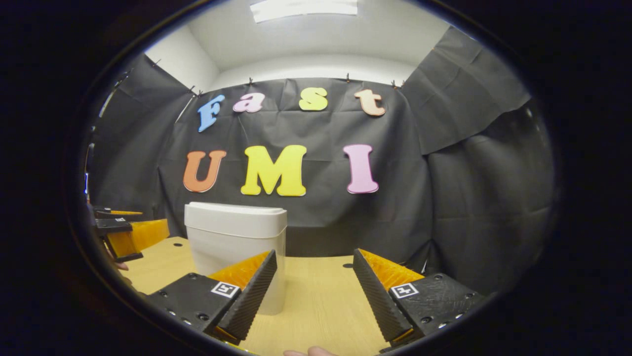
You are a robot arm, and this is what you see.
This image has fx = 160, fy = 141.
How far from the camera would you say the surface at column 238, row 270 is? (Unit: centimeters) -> The depth is 9.7cm.
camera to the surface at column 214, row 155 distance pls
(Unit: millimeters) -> 812mm, roughly.
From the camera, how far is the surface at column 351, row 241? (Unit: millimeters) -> It's 745mm away.
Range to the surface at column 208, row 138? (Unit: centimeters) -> It's about 84.3cm away.
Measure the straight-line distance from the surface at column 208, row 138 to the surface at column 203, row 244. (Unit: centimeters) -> Somewhere around 93.5cm.
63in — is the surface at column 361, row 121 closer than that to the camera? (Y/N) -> Y
